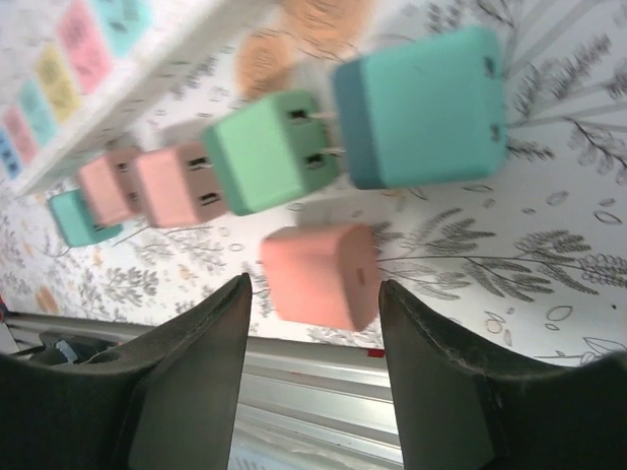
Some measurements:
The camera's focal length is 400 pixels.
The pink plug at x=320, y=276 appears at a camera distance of 156 mm.
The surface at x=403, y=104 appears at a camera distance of 112 mm.
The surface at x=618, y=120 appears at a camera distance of 106 mm.
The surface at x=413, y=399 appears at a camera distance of 94 mm.
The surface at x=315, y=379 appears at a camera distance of 230 mm.
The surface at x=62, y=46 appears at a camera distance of 202 mm.
